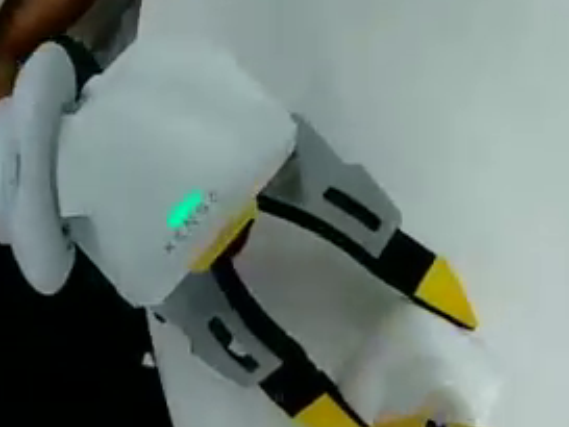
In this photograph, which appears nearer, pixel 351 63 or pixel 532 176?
pixel 532 176

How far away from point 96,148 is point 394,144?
270 mm

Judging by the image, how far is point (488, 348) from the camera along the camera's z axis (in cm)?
28.0

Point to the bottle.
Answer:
(432, 371)

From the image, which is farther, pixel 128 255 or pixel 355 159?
pixel 355 159

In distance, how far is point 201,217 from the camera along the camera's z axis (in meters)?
0.103

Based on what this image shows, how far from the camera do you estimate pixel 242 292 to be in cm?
18.4

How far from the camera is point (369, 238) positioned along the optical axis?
0.181m

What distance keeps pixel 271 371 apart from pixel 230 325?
0.090 ft

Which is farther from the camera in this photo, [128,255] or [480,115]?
[480,115]

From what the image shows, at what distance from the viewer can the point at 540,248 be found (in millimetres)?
279

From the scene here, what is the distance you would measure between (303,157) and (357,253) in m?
0.048

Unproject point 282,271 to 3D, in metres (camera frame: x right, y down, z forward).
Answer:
(-0.002, 0.045, 0.345)

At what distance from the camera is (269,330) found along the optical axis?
185 mm

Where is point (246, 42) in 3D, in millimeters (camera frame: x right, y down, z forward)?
(-43, -161, 401)

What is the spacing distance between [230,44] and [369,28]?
136mm

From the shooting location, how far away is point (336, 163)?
17.5 centimetres

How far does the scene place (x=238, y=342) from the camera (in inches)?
7.07
